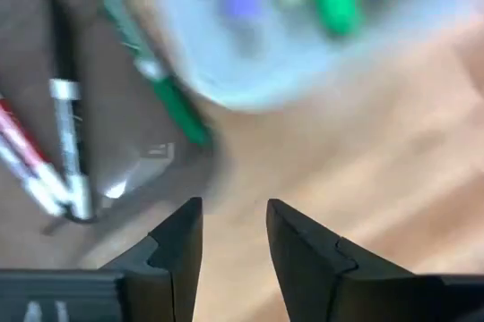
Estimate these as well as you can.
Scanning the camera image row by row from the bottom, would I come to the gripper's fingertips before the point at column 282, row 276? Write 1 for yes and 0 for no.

0

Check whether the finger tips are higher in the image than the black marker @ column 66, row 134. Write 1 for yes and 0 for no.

0

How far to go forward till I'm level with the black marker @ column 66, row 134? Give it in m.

0.081 metres

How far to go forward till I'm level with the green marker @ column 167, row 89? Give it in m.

0.087 metres

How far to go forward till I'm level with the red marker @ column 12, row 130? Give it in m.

0.085 metres

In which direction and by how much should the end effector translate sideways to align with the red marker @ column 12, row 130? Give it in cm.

Left: 14.0 centimetres

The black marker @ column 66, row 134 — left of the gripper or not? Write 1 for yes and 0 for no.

1

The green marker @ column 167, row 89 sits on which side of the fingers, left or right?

Left

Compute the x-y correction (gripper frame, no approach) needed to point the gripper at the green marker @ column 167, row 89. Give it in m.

Left: 0.039 metres; up: 0.037 metres

